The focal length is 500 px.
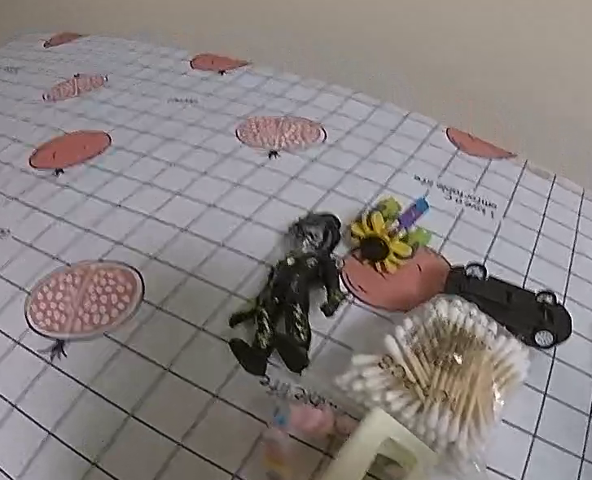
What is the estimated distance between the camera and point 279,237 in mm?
307

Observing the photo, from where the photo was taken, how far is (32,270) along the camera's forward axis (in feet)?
0.92

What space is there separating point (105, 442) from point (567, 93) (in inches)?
17.36

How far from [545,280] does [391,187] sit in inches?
4.99

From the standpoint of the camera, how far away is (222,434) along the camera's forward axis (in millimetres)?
205

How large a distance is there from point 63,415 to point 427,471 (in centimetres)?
16.6

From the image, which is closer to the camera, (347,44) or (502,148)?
(502,148)

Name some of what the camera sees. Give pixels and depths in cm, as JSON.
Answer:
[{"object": "sunflower clip", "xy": [383, 241], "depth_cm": 27.1}, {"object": "black toy car", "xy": [510, 304], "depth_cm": 24.1}]

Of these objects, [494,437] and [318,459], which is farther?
[494,437]

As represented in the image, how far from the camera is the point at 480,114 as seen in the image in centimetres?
43.8

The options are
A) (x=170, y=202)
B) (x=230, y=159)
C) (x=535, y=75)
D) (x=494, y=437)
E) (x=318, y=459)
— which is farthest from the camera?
(x=535, y=75)

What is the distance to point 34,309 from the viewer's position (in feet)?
0.84

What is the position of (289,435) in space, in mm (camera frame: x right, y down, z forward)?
(-4, 73, 179)

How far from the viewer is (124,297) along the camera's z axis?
0.27 metres

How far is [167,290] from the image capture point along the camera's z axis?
0.884 feet

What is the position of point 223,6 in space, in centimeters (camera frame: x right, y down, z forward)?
(-9.6, -27.5, 53.7)

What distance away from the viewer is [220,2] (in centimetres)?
53.8

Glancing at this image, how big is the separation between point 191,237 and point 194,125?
14.6cm
